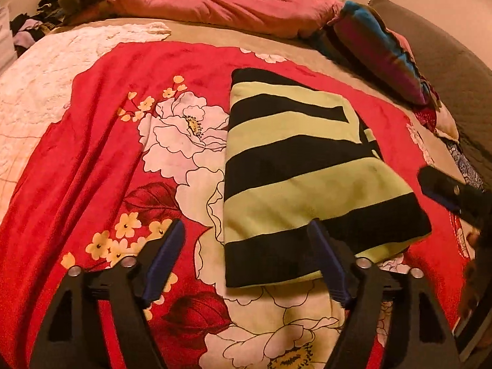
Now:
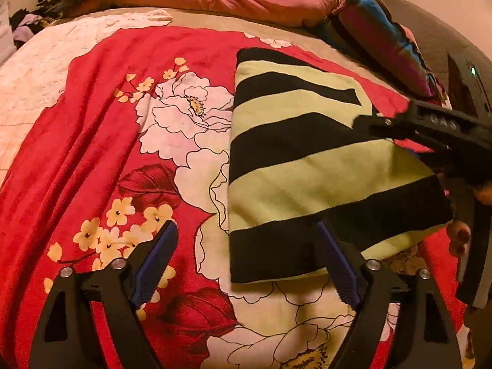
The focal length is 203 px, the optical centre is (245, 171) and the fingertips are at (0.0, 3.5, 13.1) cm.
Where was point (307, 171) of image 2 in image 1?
[292, 190]
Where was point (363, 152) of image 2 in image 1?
[343, 173]
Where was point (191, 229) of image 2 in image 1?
[190, 241]
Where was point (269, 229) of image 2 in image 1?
[258, 241]
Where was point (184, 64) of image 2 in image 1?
[182, 83]
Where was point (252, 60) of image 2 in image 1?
[246, 81]
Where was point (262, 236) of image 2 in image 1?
[253, 247]
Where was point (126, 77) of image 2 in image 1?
[127, 96]
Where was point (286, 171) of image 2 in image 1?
[274, 191]
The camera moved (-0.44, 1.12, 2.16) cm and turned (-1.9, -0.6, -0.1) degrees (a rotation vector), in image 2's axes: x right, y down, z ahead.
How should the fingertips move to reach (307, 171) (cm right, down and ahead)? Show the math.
In image 1: (292, 190)
Lens distortion: too large to triangulate
Depth ≈ 13.5 cm
Right of the camera ≈ 4.3 cm
Down from the camera ≈ 0.0 cm
Offset = (right, down, depth) − fingertips = (4.3, 0.0, 13.5) − (0.0, 3.5, 13.1) = (4.3, -3.5, 0.4) cm
Would the fingertips close on that exact spot? no
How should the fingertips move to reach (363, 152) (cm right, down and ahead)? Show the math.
In image 1: (343, 173)
Lens distortion: too large to triangulate
Depth ≈ 13.0 cm
Right of the camera ≈ 8.7 cm
Down from the camera ≈ -1.4 cm
Offset = (right, down, depth) − fingertips = (8.7, -1.4, 13.0) − (0.0, 3.5, 13.1) = (8.7, -4.9, -0.1) cm
Would the fingertips close on that exact spot? no
